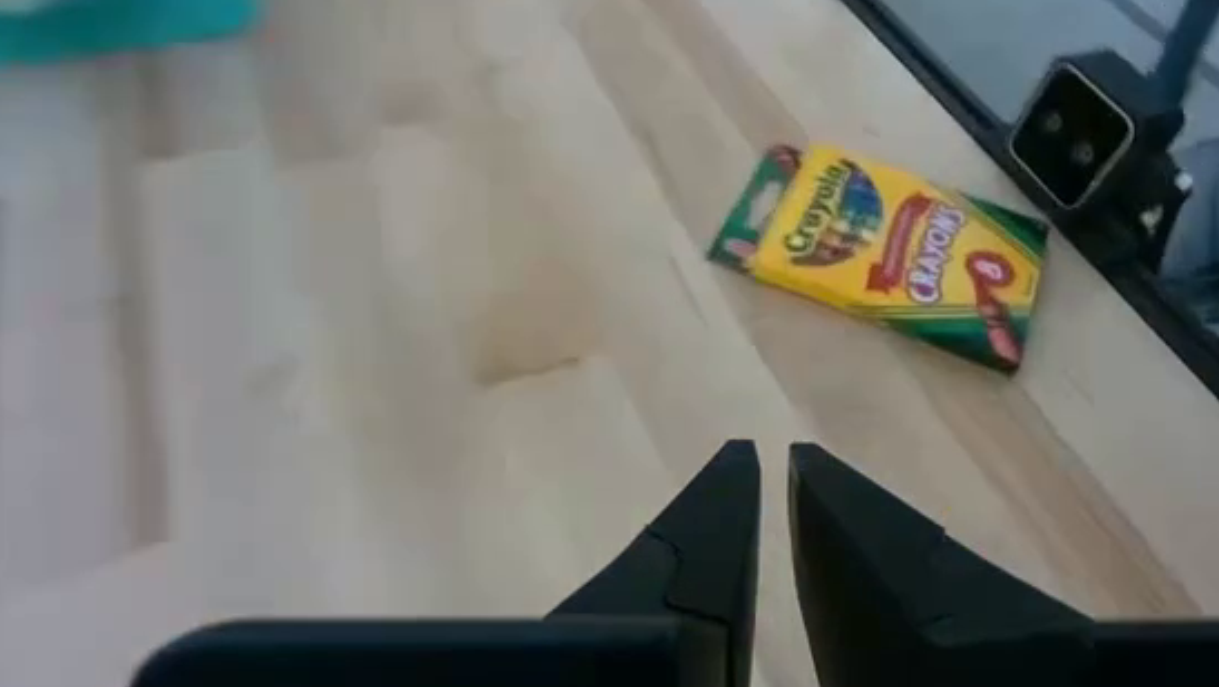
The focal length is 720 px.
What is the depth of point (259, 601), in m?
0.186
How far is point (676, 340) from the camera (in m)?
0.243
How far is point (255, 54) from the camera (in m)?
0.306
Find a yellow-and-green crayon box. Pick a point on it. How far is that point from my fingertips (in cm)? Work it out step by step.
Where the fingertips would meet: pixel (775, 468), depth: about 11.0 cm
Yellow-and-green crayon box: pixel (888, 246), depth: about 26.0 cm
Forward = object depth - fingertip depth = 26.0 - 11.0 = 15.0 cm
Right of the fingertips: about 5.5 cm
Down from the fingertips: about -5.4 cm
Straight-line distance = sqrt(forward^2 + right^2 + down^2) = sqrt(15.0^2 + 5.5^2 + (-5.4)^2) = 16.9 cm
